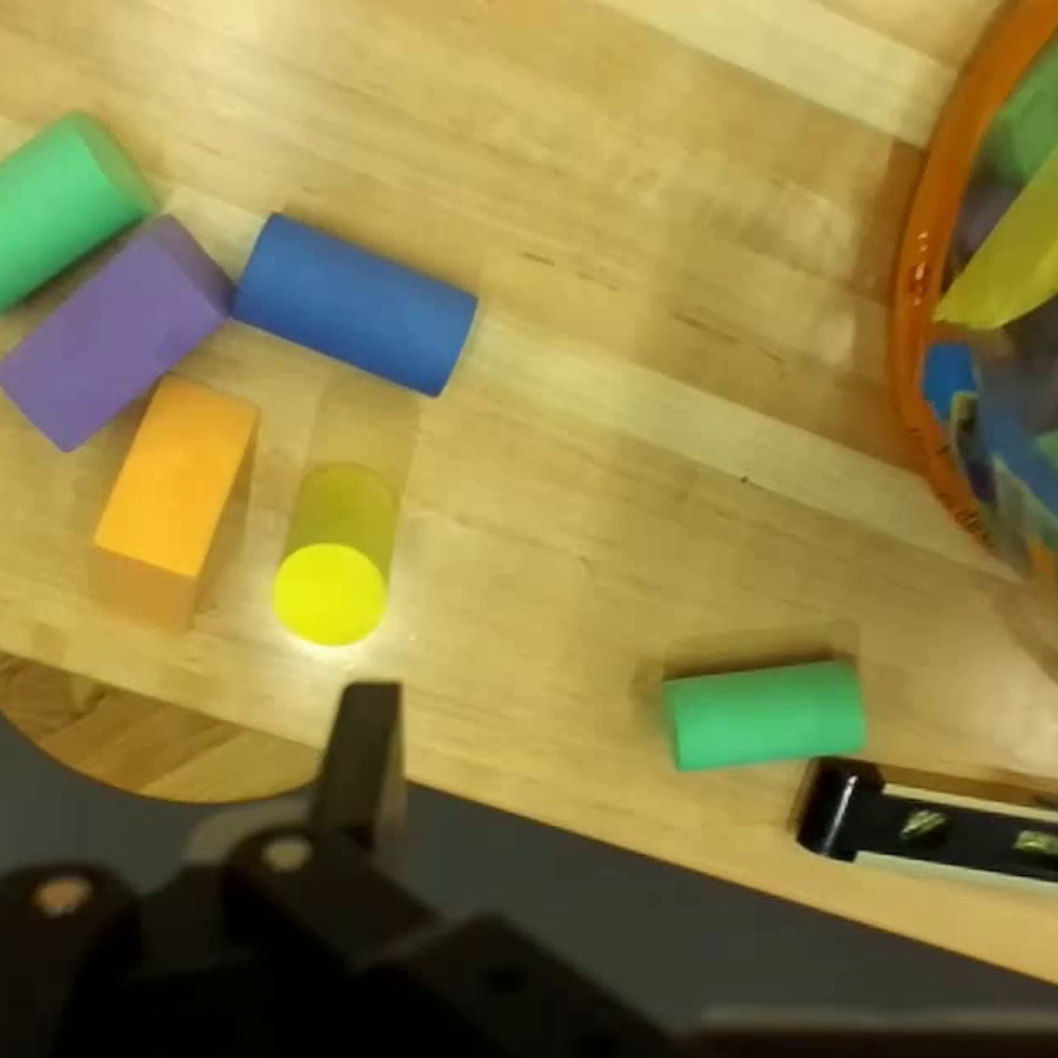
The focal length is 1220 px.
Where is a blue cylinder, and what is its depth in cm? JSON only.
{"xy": [354, 305], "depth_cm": 39.2}
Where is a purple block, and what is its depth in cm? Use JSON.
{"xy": [114, 334], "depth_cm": 40.2}
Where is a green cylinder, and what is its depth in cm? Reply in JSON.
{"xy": [765, 713], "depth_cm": 47.2}
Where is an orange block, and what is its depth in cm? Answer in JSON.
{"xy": [174, 480], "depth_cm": 42.7}
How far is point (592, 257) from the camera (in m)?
0.431
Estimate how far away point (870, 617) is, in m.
0.492
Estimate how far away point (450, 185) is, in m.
0.419
